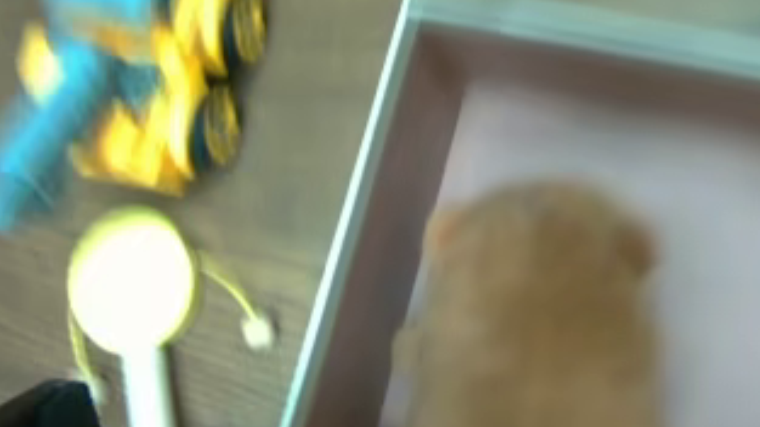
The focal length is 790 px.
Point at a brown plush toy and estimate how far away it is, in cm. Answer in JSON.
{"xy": [528, 348], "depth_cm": 20.8}
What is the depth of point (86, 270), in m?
0.315
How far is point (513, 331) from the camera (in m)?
0.210
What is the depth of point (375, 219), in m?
0.229
